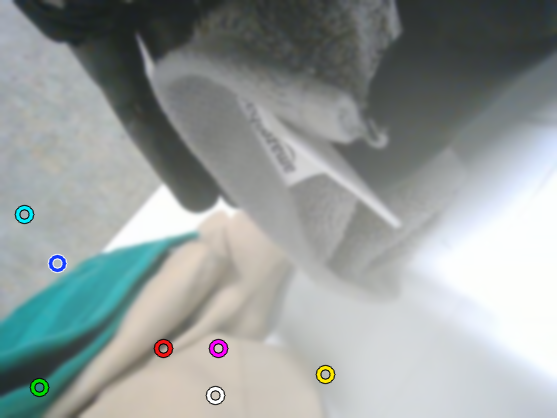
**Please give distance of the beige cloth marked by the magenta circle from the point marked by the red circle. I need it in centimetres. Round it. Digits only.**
4

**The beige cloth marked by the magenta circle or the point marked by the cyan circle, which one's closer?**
beige cloth marked by the magenta circle

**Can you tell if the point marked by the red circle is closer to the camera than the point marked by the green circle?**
no

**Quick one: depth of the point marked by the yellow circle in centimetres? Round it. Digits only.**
17

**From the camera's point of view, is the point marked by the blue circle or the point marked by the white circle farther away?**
point marked by the blue circle

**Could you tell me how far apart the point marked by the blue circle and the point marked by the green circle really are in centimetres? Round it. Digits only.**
48

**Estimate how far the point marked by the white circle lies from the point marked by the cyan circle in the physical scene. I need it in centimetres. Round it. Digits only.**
51

